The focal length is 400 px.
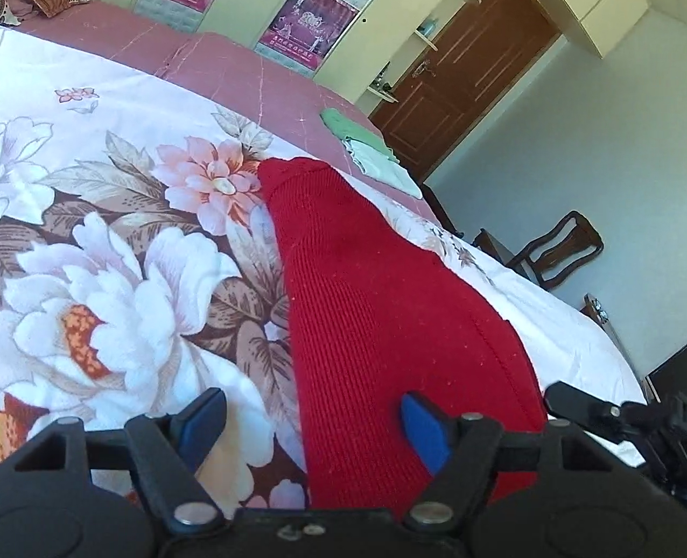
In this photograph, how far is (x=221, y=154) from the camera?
0.255 metres

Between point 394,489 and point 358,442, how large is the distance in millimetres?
22

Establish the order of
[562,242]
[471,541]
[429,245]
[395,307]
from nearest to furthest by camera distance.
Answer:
1. [471,541]
2. [395,307]
3. [429,245]
4. [562,242]

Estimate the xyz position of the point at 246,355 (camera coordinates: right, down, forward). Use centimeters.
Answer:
(-4.2, 3.3, 16.7)

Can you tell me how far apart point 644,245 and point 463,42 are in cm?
190.5

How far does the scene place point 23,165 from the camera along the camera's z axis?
14.5 centimetres

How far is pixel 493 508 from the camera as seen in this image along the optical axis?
0.057 m

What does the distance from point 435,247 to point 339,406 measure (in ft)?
0.856

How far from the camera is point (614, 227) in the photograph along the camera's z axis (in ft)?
6.570

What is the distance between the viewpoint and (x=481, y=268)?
1.448 feet

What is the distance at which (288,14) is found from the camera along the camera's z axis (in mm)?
1859

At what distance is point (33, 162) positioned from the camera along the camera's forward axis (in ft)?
0.490

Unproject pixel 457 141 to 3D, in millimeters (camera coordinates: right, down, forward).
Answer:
(989, -1187, 3223)

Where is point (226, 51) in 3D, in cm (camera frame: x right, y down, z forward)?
(-43.6, -89.6, 133.4)

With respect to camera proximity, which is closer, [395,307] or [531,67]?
[395,307]

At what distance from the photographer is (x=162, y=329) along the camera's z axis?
0.148 m

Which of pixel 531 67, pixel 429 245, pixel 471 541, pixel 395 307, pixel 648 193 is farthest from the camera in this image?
pixel 531 67

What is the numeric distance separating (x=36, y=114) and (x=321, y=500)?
246 mm

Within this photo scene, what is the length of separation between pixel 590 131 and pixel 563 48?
36.46 inches

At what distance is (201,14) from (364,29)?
92.7 cm

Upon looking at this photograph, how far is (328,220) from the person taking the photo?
23.3 cm

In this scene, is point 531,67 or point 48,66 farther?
point 531,67

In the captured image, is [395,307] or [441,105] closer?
[395,307]
